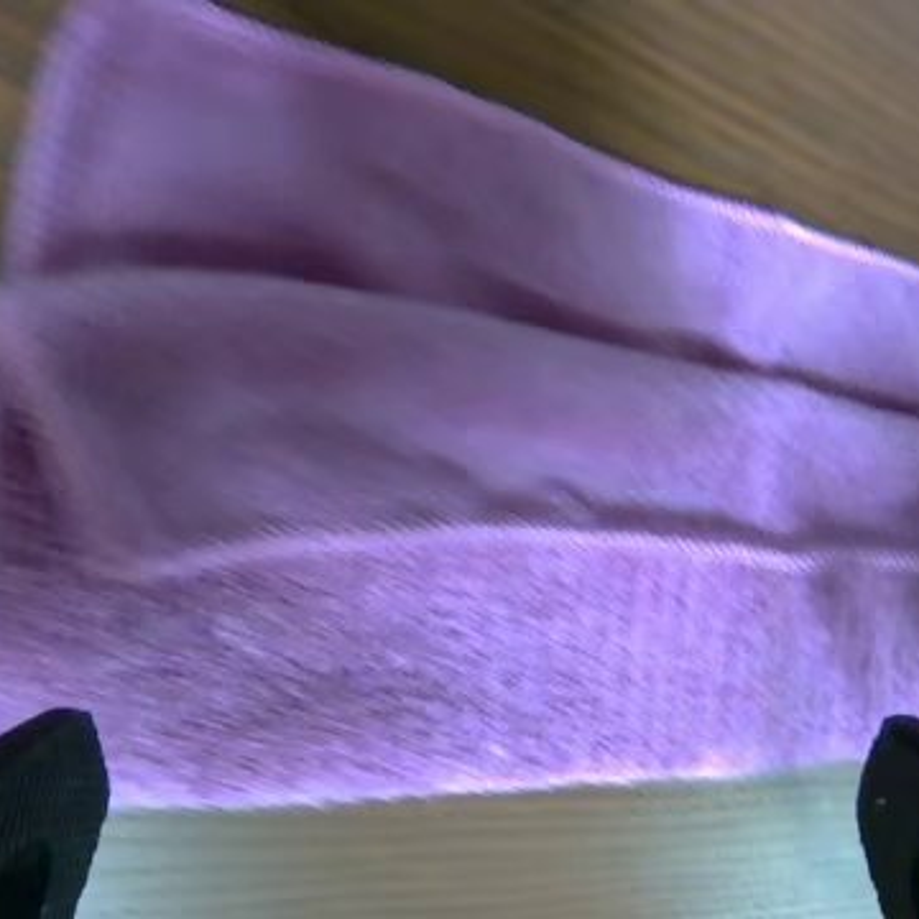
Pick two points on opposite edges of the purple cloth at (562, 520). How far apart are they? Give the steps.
Actual size ~ 14.9 cm
Edge pixels: (490, 791), (654, 177)
Size in the image = sqrt((654 - 490)**2 + (791 - 177)**2) = 636 px
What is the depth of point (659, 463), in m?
0.193
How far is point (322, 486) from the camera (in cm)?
15.5
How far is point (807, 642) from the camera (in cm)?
22.5
